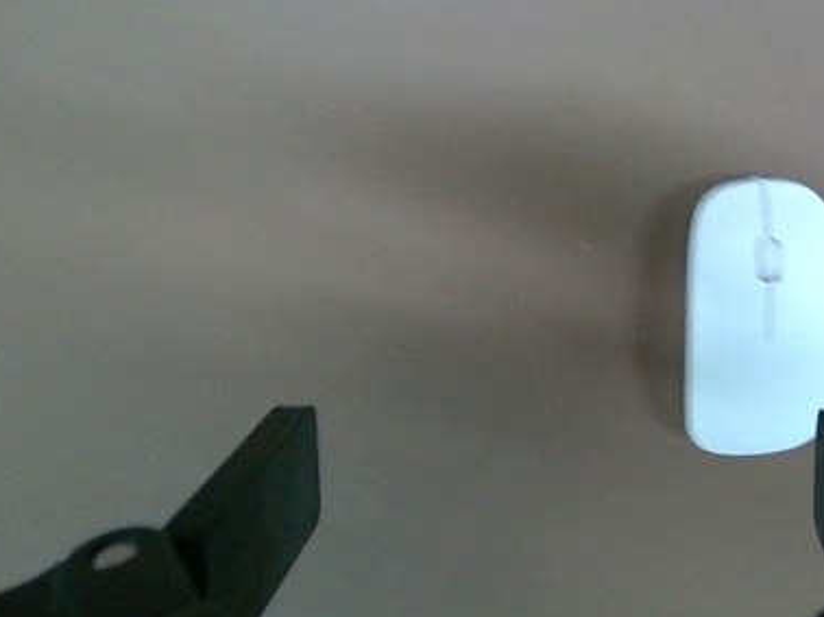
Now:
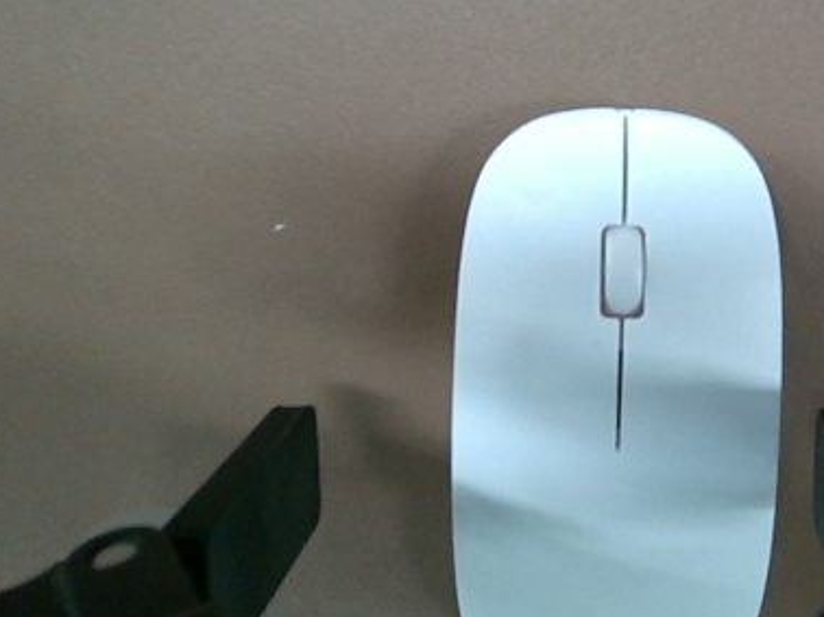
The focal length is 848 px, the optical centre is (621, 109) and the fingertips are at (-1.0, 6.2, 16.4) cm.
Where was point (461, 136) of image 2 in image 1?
[677, 192]
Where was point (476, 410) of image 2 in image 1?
[701, 325]
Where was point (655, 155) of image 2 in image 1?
[780, 204]
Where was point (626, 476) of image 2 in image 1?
[773, 353]
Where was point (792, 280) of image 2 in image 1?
out of view
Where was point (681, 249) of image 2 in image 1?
[794, 249]
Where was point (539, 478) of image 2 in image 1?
[732, 355]
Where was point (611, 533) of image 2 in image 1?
[766, 381]
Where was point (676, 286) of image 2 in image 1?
[793, 265]
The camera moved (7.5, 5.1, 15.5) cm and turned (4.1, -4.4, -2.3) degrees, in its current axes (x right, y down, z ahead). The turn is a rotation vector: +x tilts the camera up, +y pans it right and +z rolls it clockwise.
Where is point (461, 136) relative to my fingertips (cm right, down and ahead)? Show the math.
Match in image 1: (677, 192)
Lens distortion: small
With the camera's turn undone = (677, 192) rotated by (-4.1, 4.4, 2.3) degrees = (739, 258)
Parallax in x = 739 - 461 = 278 px
Pixels from centre = 739 - 621 = 118 px
Depth = (focal length × move right - pixels from centre × move ahead) / parallax = (848 × 7.5 - 118 × 15.5) / 278 = (6360 - 1829) / 278 = 4531 / 278 = 16.3 cm
Right of the camera = (x - centre x) × depth / focal length = (461 - 621) × 16.3 / 848 = -3.1 cm
Down from the camera = (y - centre y) × depth / focal length = (136 - 109) × 16.3 / 848 = 0.5 cm
From the fingertips = (right, down, depth) - fingertips = (-3.1, 0.5, 16.3) - (-1.0, 6.2, 16.4) = (-2.1, -5.7, -0.1) cm
Between the fingers? no
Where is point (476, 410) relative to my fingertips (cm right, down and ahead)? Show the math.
Match in image 1: (701, 325)
Lens distortion: small
With the camera's turn undone = (701, 325) rotated by (-4.1, 4.4, 2.3) degrees = (759, 398)
Parallax in x = 759 - 476 = 283 px
Pixels from centre = 759 - 621 = 138 px
Depth = (focal length × move right - pixels from centre × move ahead) / parallax = (848 × 7.5 - 138 × 15.5) / 283 = (6360 - 2139) / 283 = 4221 / 283 = 14.9 cm
Right of the camera = (x - centre x) × depth / focal length = (476 - 621) × 14.9 / 848 = -2.5 cm
Down from the camera = (y - centre y) × depth / focal length = (410 - 109) × 14.9 / 848 = 5.3 cm
From the fingertips = (right, down, depth) - fingertips = (-2.5, 5.3, 14.9) - (-1.0, 6.2, 16.4) = (-1.5, -0.9, -1.5) cm
Between the fingers? maybe
